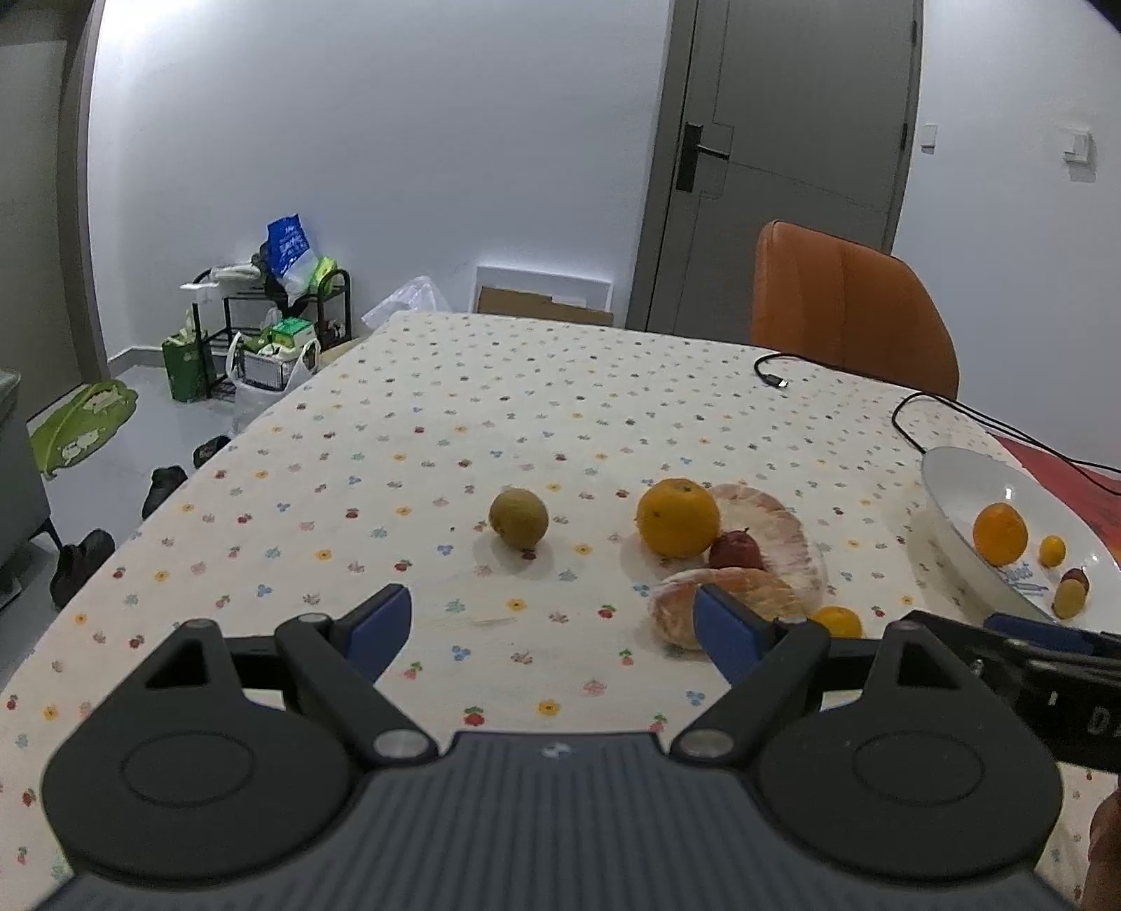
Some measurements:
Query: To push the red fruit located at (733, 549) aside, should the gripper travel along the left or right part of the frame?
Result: Right
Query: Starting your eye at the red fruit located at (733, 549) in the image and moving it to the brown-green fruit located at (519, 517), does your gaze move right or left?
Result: Left
